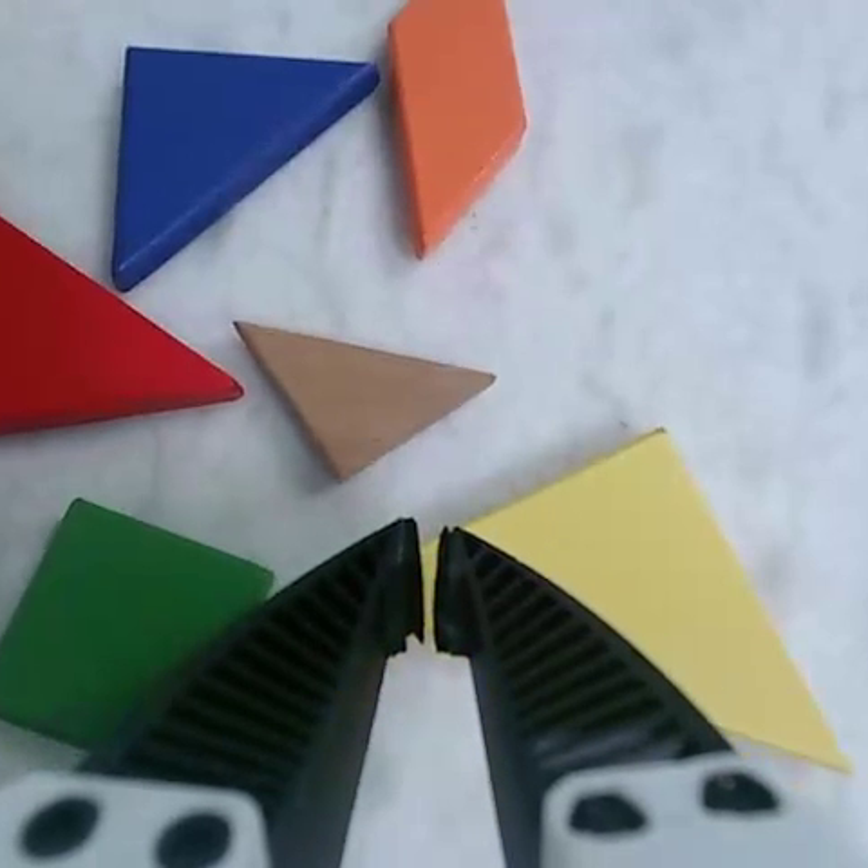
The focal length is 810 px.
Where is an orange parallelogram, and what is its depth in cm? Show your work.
Position in the image: (452, 120)
Edge pixels: (396, 132), (525, 111)
Apparent size = √((525 − 396)² + (132 − 111)²) = 131 px
True size ≈ 2.6 cm
Depth = focal length × true size / apparent size = 810 × 2.6 / 131 = 16.1 cm
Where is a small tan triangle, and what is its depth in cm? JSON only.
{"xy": [362, 387], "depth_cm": 15.0}
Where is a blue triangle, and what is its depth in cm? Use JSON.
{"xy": [217, 145], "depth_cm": 15.3}
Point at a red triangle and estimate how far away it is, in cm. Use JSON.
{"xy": [9, 328], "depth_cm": 14.0}
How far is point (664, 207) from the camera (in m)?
0.169
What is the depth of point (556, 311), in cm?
16.1
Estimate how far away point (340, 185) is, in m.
0.161
